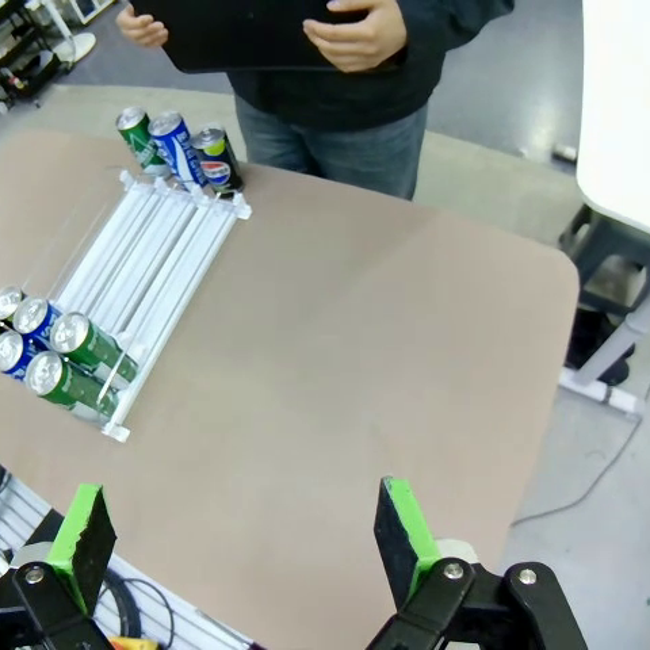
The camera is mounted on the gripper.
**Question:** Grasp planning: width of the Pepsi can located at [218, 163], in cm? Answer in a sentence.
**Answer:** In reality, the Pepsi can located at [218, 163] is 4.8 cm wide.

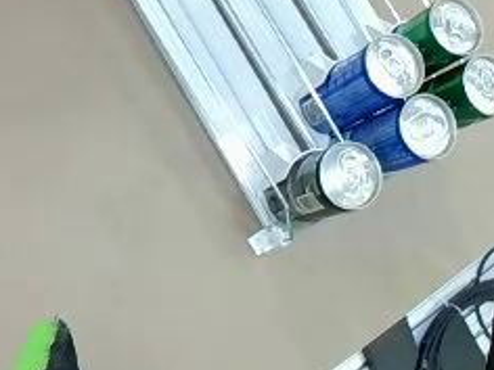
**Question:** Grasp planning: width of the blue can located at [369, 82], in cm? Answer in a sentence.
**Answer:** In reality, the blue can located at [369, 82] is 4.9 cm wide.

